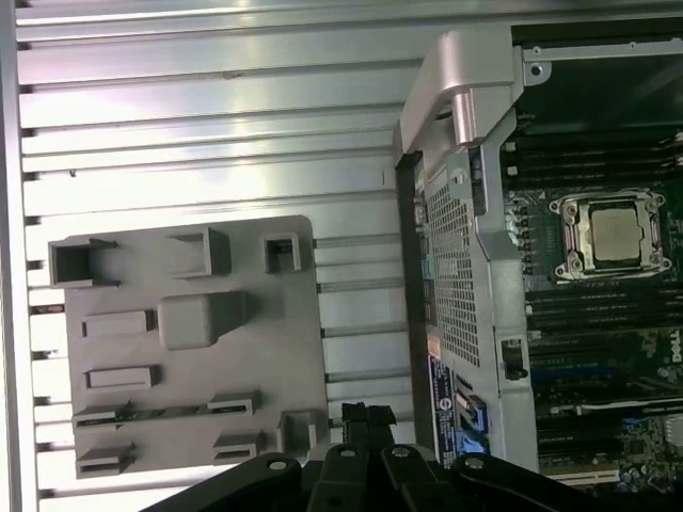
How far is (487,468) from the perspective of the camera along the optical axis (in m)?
0.110

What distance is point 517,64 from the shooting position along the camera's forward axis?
214mm

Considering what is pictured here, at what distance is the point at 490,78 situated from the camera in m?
0.212

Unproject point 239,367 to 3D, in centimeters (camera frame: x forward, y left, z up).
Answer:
(36.3, 8.6, -9.0)

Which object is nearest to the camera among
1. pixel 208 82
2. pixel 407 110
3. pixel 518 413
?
pixel 518 413

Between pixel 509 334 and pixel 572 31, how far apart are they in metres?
0.156

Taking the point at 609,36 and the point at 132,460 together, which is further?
the point at 132,460

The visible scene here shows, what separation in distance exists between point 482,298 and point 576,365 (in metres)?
0.200

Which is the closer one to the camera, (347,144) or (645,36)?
(645,36)

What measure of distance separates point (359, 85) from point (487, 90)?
19.2 cm

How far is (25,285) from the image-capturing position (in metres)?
0.369

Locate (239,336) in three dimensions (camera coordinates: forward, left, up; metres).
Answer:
(0.365, 0.086, -0.064)

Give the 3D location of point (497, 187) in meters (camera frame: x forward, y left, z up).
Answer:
(0.225, -0.084, 0.040)

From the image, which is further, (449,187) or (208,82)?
(208,82)

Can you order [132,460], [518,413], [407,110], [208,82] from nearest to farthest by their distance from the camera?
[518,413] → [407,110] → [132,460] → [208,82]

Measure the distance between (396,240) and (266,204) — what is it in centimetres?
12.0

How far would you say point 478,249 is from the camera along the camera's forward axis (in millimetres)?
218

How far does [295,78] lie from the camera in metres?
0.381

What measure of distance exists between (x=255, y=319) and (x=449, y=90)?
0.241 meters

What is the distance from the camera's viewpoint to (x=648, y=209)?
14.08 inches

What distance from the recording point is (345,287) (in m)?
0.375

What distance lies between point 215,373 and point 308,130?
0.229 m

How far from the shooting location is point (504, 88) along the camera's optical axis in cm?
21.4
